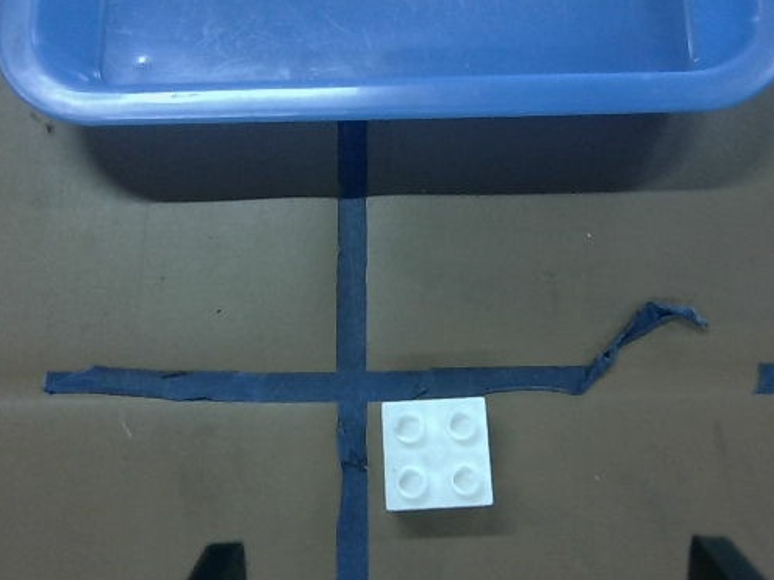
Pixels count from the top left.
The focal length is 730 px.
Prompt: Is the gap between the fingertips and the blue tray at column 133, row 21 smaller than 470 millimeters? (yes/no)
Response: Yes

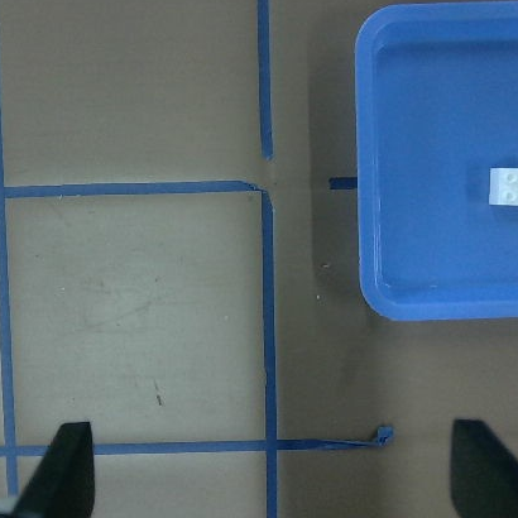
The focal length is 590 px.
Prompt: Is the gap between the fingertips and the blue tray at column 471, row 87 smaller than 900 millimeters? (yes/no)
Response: Yes

